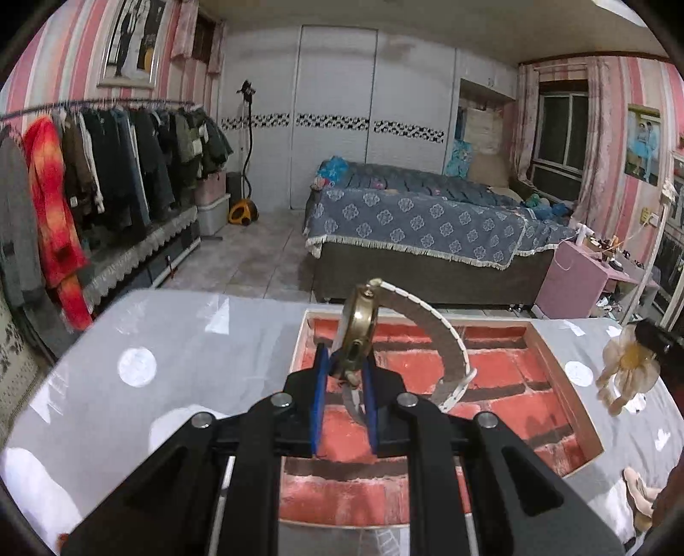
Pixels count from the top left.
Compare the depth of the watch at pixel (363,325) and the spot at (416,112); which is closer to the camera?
the watch at pixel (363,325)

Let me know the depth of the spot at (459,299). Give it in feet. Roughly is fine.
5 feet

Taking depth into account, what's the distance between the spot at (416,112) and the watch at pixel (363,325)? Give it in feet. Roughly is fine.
11 feet

